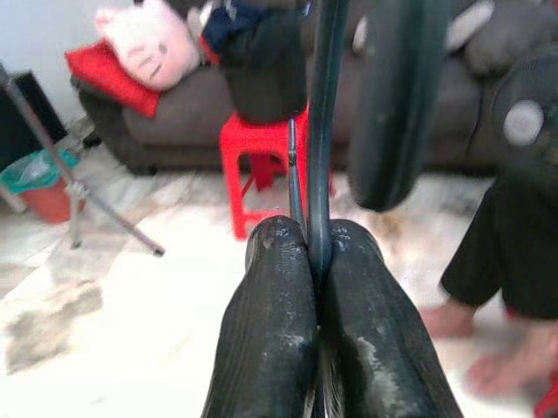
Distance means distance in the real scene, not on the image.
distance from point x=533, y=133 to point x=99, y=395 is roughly 54.2 inches
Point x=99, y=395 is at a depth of 37.2 inches.
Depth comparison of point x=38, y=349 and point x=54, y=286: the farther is point x=54, y=286.
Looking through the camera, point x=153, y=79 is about 54.9 inches away.
